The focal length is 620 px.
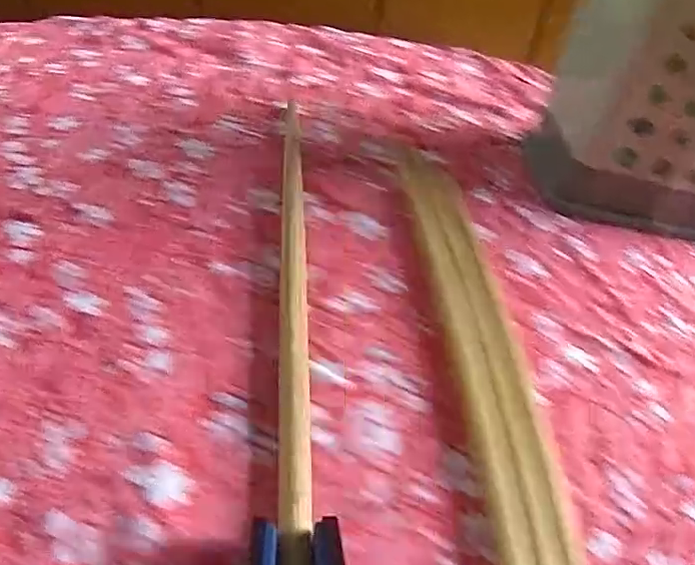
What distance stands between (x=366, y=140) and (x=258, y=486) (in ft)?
0.491

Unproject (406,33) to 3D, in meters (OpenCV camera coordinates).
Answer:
(0.137, -0.562, 1.302)

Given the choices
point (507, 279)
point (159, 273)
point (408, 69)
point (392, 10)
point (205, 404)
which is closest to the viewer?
point (205, 404)

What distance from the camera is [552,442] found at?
0.503ft

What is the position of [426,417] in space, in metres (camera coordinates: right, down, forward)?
(0.020, 0.033, 0.151)

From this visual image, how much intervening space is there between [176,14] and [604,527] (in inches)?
51.88

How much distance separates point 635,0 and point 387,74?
0.132 m

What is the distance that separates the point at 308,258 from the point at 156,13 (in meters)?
1.228

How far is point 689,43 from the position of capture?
0.173 meters

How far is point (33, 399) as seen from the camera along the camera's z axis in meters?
0.134

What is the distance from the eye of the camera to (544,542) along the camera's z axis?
0.127 meters

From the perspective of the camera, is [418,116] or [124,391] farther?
[418,116]

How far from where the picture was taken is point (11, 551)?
0.107 meters

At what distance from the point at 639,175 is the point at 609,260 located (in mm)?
37

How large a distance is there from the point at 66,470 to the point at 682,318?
20.5 centimetres

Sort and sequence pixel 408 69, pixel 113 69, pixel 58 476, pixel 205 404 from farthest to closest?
pixel 408 69 > pixel 113 69 > pixel 205 404 > pixel 58 476

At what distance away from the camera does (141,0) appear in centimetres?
116.9

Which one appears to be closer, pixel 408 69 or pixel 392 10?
pixel 408 69

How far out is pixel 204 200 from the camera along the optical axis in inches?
7.74

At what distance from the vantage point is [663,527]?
14.0cm

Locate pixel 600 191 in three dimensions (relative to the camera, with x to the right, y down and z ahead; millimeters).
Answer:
(98, -38, 224)

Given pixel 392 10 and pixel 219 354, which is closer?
pixel 219 354

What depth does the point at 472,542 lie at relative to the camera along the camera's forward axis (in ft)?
0.424
